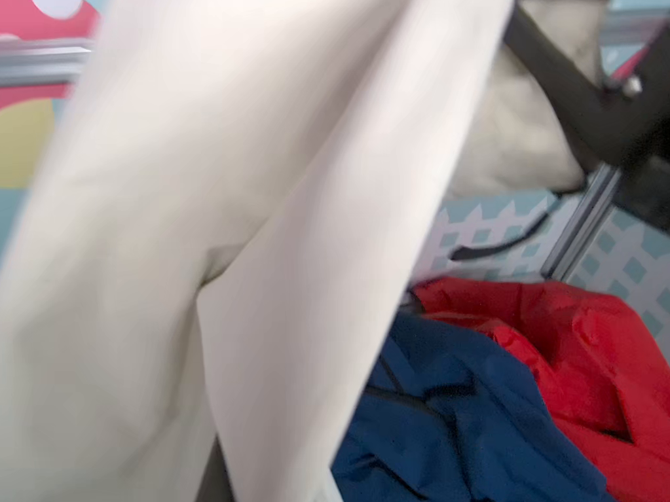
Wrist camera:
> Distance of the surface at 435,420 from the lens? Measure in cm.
50.1 cm
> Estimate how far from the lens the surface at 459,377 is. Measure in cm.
49.8 cm
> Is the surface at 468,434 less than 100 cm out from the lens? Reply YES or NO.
YES
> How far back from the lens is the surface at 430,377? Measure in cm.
51.2 cm
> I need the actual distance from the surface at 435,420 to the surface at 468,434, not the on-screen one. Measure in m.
0.034 m
